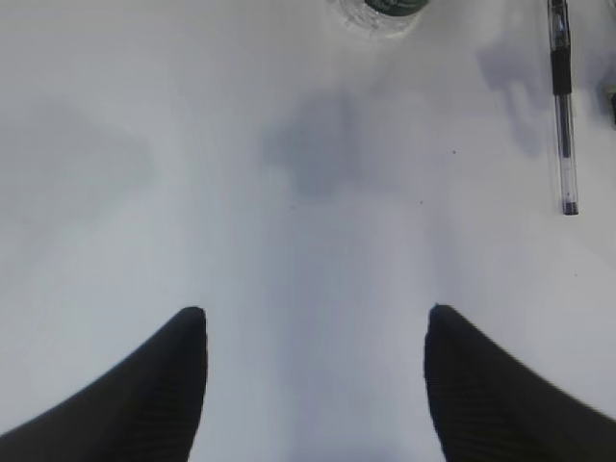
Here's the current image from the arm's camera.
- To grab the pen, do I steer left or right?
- right
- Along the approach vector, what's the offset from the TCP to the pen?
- roughly 25.0 centimetres
